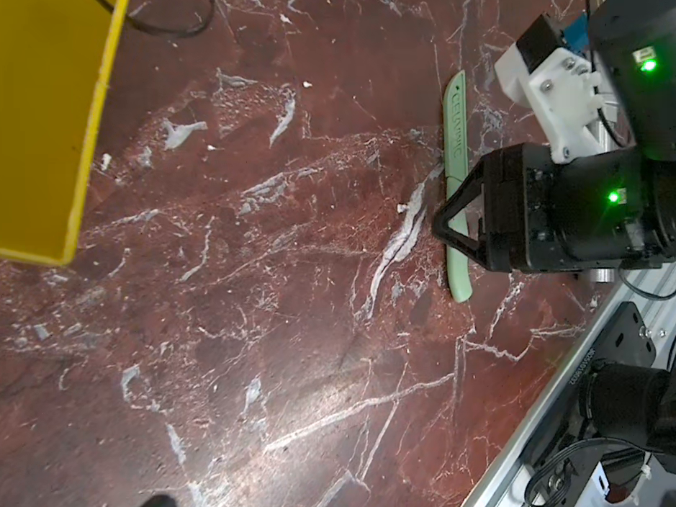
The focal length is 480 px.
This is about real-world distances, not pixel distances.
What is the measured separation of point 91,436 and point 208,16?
0.720 feet

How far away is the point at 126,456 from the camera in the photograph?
0.265 meters

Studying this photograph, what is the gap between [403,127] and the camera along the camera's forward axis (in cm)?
35.2

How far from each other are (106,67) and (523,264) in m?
0.209

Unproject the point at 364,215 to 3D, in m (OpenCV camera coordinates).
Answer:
(0.021, -0.025, 0.333)

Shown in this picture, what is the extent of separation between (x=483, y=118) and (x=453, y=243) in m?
0.127

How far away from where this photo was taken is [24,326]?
9.86 inches

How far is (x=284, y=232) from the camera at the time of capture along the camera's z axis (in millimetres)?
307

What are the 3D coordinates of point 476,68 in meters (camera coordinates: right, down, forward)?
(0.118, -0.146, 0.388)

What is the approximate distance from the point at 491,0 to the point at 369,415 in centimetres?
33.6

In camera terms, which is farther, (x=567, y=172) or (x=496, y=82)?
(x=496, y=82)

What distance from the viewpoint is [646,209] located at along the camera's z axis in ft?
0.706

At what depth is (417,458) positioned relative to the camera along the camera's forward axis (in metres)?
0.341

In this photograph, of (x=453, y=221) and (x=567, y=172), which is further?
(x=453, y=221)

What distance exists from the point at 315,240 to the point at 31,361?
0.500 ft

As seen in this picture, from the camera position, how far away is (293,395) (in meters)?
0.304

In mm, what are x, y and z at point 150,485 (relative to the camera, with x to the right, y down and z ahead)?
(-92, 110, 269)

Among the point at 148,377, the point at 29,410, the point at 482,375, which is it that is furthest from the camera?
the point at 482,375

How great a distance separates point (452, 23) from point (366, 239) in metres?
0.187

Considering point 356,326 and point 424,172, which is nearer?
point 356,326

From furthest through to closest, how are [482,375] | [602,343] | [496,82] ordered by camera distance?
1. [602,343]
2. [496,82]
3. [482,375]

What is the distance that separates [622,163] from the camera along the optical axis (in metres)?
0.228

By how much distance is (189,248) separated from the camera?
283 mm
